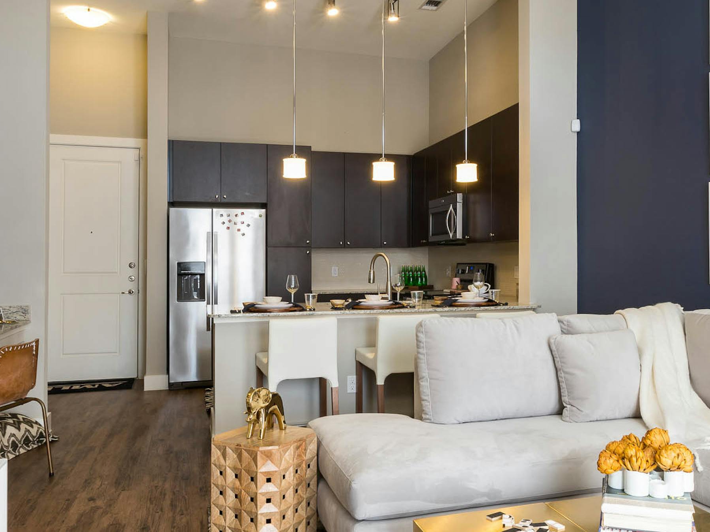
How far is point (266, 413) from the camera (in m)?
2.371
